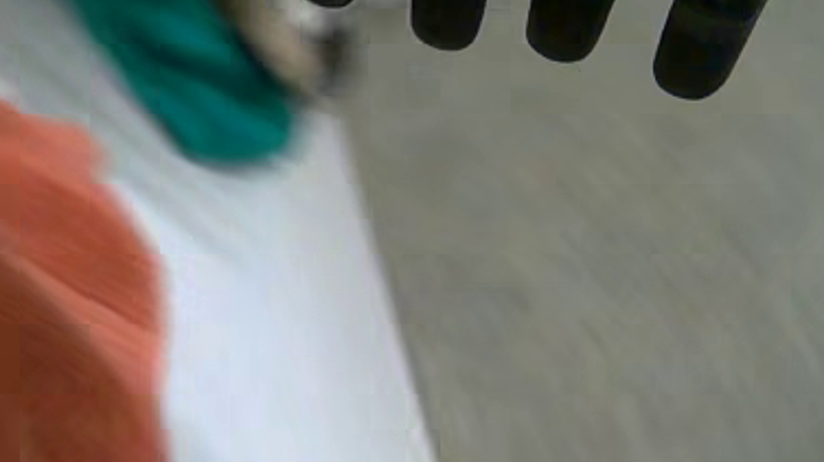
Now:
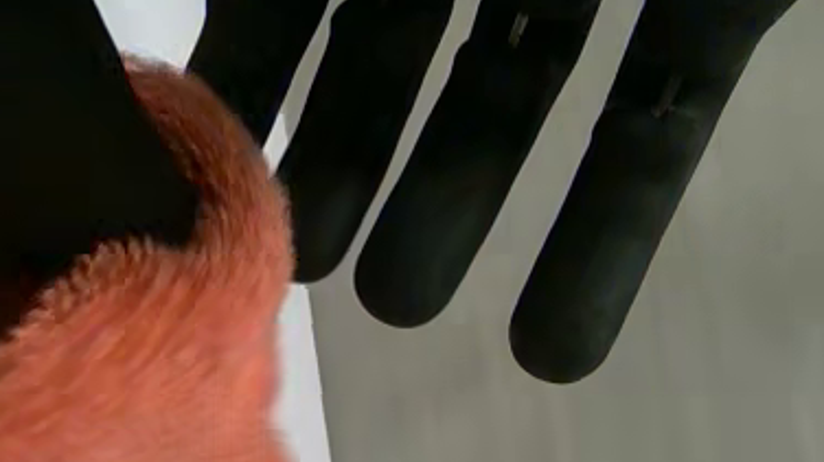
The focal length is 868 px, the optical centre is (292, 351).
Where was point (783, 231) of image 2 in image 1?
out of view
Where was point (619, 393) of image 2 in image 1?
out of view
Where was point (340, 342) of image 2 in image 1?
out of view
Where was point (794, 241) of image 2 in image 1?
out of view
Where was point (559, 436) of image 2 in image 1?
out of view
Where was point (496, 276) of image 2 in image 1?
out of view
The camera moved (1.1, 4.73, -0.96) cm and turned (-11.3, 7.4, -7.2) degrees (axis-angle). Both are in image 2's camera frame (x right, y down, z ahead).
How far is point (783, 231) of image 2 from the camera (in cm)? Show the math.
Same point in image 1: out of view, so can't triangulate
Estimated depth ≈ 56.7 cm
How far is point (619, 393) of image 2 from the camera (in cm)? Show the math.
Same point in image 1: out of view, so can't triangulate
Estimated depth ≈ 58.1 cm
